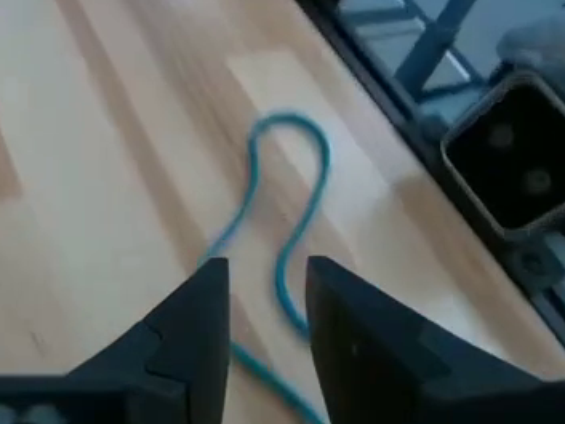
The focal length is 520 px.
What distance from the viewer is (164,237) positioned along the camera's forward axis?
0.15 meters

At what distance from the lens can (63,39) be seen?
0.585ft

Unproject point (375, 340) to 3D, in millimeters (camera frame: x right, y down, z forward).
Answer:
(12, 18, 74)

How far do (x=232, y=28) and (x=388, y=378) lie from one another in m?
0.18

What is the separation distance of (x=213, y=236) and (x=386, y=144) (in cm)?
8.8

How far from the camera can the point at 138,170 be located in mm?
161

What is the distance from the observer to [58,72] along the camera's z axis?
0.556 feet

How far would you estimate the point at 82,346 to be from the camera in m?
0.13

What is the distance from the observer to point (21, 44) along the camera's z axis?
170mm

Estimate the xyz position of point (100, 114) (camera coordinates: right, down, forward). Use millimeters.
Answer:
(-61, -33, 167)

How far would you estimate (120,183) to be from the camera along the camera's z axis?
15.6 centimetres

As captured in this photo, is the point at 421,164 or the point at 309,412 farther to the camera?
the point at 421,164

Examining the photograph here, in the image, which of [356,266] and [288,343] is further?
[356,266]

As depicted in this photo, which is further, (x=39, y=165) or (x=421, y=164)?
(x=421, y=164)

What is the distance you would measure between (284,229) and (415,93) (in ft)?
0.35

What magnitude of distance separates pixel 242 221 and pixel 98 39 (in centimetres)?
9.0

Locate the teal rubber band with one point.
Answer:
(282, 224)

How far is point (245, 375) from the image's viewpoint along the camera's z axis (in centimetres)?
14.0
